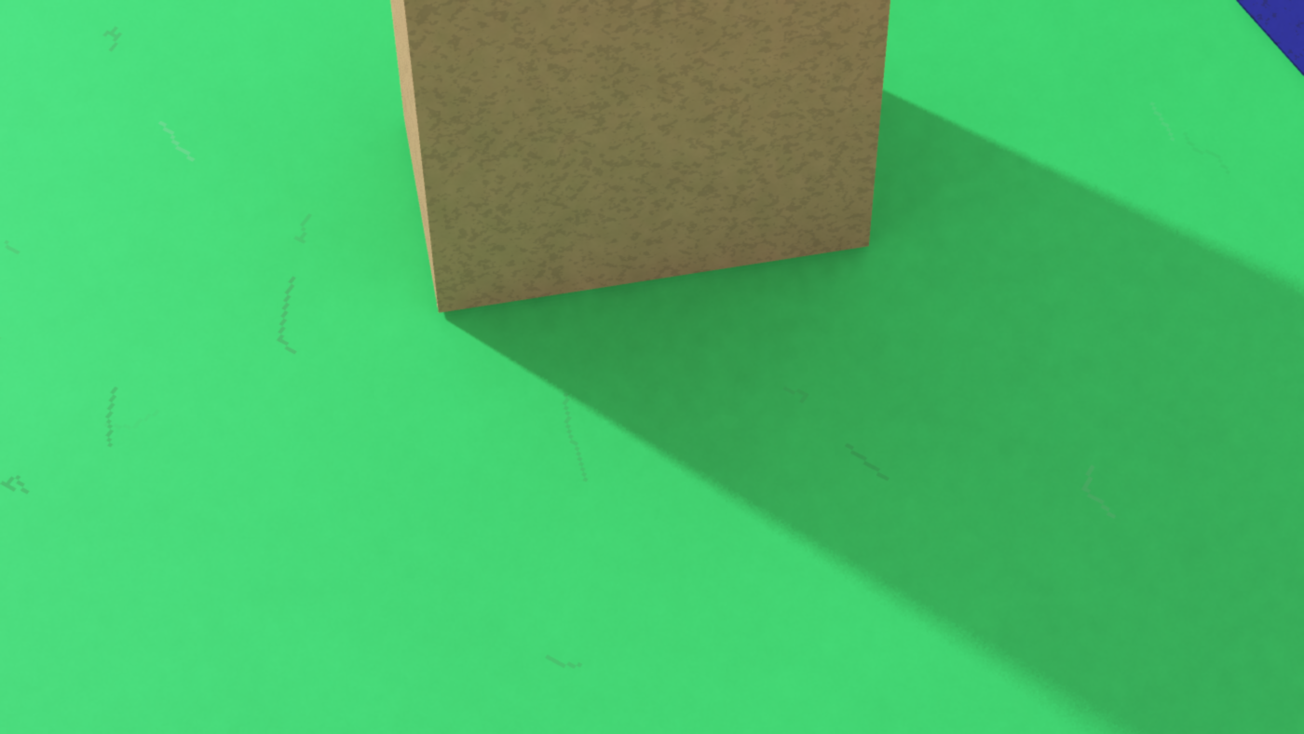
(1) How far away from the viewer does pixel (220, 597) sit, in millimeters?
Solution: 531
(2) Pixel (563, 187) — depth, in millimeters?
Solution: 534
(3) Range to pixel (550, 158), in millimeters?
Solution: 527
(4) What distance separates pixel (906, 506) from the camera, in millimeters?
Solution: 539
(5) Under 400 millimetres from the camera, pixel (652, 116)?
Solution: nope
(6) How far back from the lens is pixel (751, 35), in millimeters?
Solution: 509
